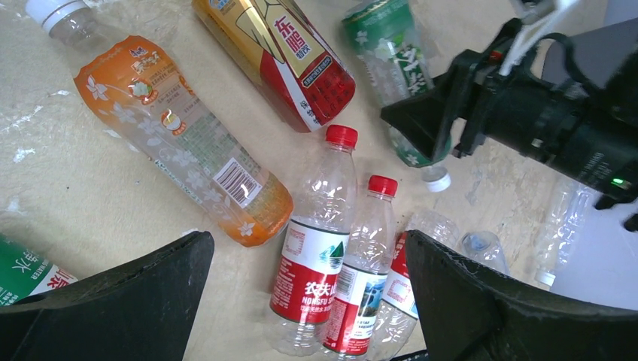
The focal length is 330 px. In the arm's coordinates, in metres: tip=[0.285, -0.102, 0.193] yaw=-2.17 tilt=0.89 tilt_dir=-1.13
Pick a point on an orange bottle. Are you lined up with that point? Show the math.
Orange bottle: pixel (180, 135)
Spot straight below the gripper: (229, 199)
Gap right in the image ≈ -0.034 m
Gap up in the image ≈ 0.048 m
Image right, in the arm's axes = (cos(yaw), sin(yaw)) = (cos(-2.17), sin(-2.17)) = (-0.564, -0.826)
Image up, in the arm's axes = (-sin(yaw), cos(yaw)) = (0.826, -0.564)
Move = gap right × image right + gap up × image up = -0.034 × (-0.564, -0.826) + 0.048 × (0.826, -0.564) = (0.059, 0.001) m
Goal = tip + move = (0.285, -0.102) + (0.059, 0.001) = (0.344, -0.101) m
Length of the move = √(0.059² + 0.001²) = 0.059 m
Lined up (within 0.02 m)? 0.059 ≥ 0.02, so no
